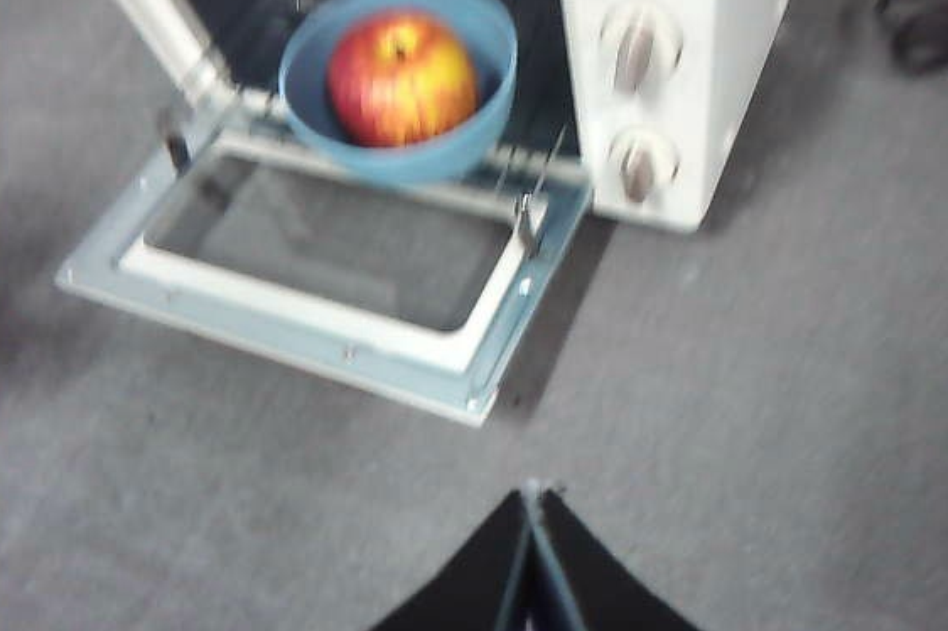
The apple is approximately 70 millimetres in width.
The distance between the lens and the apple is 359 millimetres.
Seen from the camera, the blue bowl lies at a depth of 381 millimetres.
